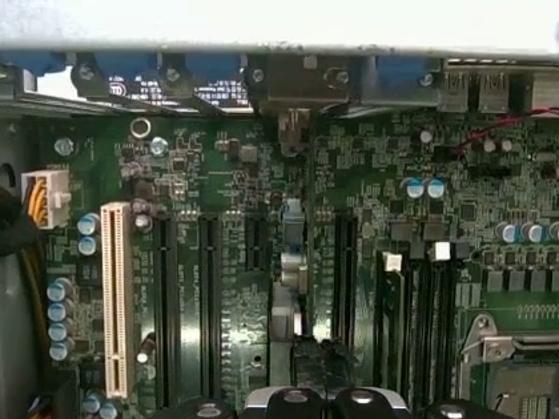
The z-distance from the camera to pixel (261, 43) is 8.5 centimeters.
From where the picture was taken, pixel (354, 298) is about 24.4 centimeters away.
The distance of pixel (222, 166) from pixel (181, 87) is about 11.2 centimeters.
